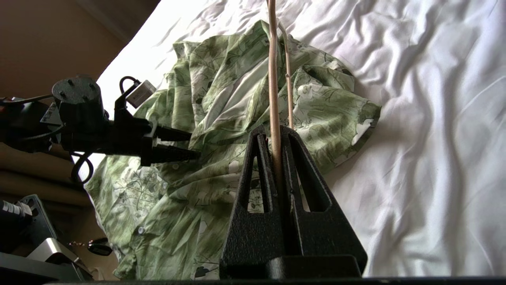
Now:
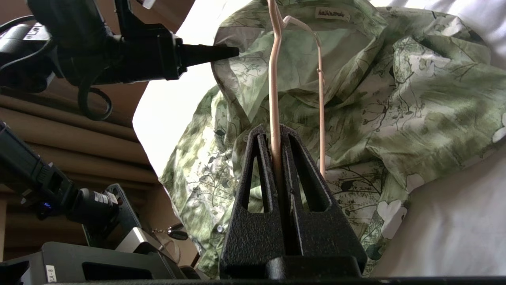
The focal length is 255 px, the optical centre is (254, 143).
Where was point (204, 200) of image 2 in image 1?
[128, 205]
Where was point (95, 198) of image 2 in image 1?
[4, 208]
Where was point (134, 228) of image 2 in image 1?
[48, 239]
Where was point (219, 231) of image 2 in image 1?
[140, 232]
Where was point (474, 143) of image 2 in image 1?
[340, 146]
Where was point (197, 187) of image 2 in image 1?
[124, 193]
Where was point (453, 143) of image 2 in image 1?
[327, 146]
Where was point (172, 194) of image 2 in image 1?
[97, 202]
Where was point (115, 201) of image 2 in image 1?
[29, 212]
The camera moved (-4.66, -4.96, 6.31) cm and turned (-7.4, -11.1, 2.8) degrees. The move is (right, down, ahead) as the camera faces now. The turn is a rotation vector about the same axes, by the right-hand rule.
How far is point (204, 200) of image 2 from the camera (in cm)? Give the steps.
Match in image 1: (128, 205)
Lens distortion: small
Corrected for the turn = (128, 205) rotated by (7.4, 11.1, -2.8) degrees = (189, 172)
Shift in y = 172 - 200 = -28 px
Pixels from centre = 172 - 143 = 29 px
Depth = (focal length * move down - pixels from centre * move ahead) / shift = (255 * (-4.96) - 29 * 6.31) / (-28) = (-1264.8 - 182.99) / (-28) = -1447.79 / (-28) = 51.7 cm
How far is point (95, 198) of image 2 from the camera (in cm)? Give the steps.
Match in image 1: (4, 208)
Lens distortion: small
Corrected for the turn = (4, 208) rotated by (7.4, 11.1, -2.8) degrees = (93, 176)
Shift in y = 176 - 198 = -22 px
Pixels from centre = 176 - 143 = 33 px
Depth = (focal length * move down - pixels from centre * move ahead) / shift = (255 * (-4.96) - 33 * 6.31) / (-22) = (-1264.8 - 208.23) / (-22) = -1473.03 / (-22) = 67.0 cm
